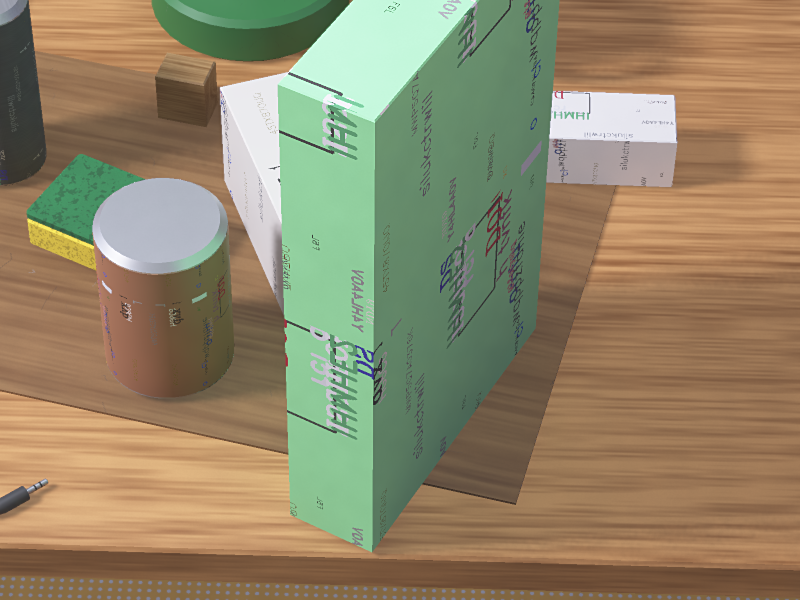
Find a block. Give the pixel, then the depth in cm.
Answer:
(186, 89), 161.4 cm

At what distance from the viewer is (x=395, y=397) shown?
1342 millimetres

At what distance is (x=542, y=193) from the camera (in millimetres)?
1434

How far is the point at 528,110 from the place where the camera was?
1.360 meters

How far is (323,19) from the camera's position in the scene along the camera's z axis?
5.506 ft

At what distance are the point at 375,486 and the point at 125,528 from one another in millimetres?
147

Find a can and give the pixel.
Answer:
(164, 287)

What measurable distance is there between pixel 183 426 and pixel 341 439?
5.78 inches

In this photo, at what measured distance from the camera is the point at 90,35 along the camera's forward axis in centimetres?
169.6

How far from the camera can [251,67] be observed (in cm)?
167.6

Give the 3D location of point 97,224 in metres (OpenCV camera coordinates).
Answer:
(-0.165, -0.041, 1.420)

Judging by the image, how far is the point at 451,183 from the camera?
4.252ft

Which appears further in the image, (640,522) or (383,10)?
(640,522)

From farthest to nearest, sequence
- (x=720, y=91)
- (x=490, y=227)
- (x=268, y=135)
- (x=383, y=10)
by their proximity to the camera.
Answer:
(x=720, y=91) > (x=268, y=135) > (x=490, y=227) > (x=383, y=10)

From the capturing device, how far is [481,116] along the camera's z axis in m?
1.298

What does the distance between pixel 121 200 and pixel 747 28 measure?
48.7 centimetres

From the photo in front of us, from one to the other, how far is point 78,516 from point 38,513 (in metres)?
0.022

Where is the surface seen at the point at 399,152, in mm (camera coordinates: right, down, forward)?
(0, -69, 1216)
